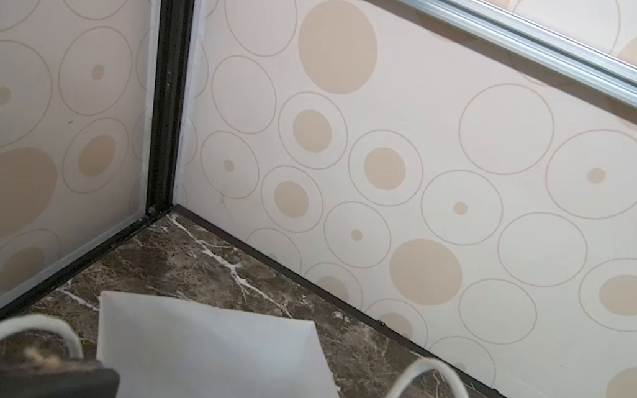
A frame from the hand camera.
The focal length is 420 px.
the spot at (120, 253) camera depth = 59.8 cm
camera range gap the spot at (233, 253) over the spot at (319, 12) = 14.9 cm
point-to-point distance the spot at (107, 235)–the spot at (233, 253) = 19.6 cm
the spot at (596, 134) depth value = 43.3 cm
